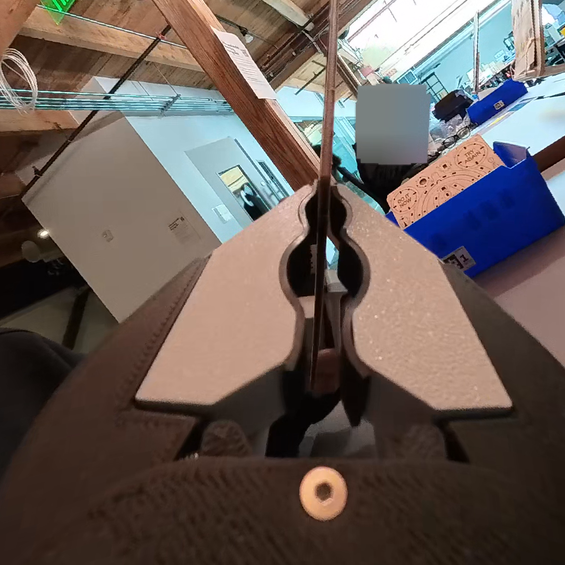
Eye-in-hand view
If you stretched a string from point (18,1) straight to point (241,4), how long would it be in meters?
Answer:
3.02
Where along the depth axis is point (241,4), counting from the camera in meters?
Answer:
4.43
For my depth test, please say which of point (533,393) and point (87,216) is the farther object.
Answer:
point (87,216)
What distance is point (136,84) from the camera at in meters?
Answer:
4.66
